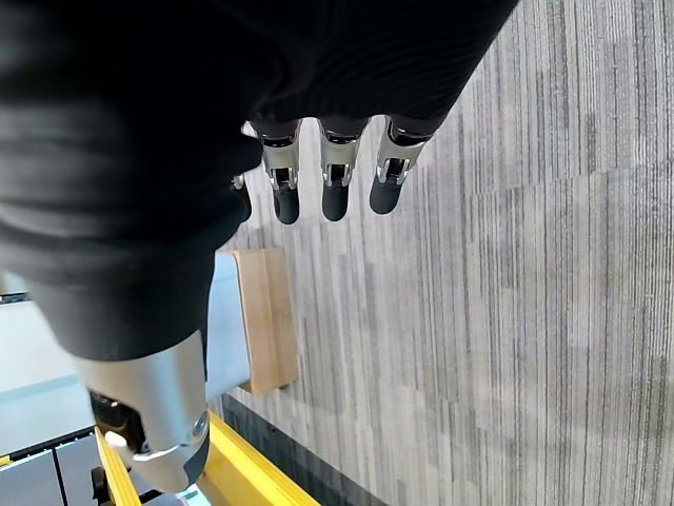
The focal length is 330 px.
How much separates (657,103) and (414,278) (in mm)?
422

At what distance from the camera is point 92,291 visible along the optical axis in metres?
0.055

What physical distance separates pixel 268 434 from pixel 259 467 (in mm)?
337

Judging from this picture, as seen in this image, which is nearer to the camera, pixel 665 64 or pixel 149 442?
pixel 149 442

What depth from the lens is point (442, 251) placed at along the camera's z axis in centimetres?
62.8

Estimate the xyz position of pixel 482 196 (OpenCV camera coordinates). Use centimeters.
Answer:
(27.2, -12.2, 56.0)

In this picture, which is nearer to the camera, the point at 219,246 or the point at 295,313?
the point at 219,246

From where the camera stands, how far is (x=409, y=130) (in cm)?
11.4

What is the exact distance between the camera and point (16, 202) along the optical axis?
47 mm

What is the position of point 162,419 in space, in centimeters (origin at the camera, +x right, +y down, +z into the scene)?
(-3.6, 3.4, 7.5)

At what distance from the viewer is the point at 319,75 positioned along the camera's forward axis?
0.228 ft

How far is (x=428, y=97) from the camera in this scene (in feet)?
0.275

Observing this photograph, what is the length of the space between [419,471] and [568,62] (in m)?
0.822

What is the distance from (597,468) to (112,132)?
2.437 ft

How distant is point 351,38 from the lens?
0.206 feet

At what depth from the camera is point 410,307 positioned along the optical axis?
0.702 m

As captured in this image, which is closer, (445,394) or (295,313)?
(445,394)
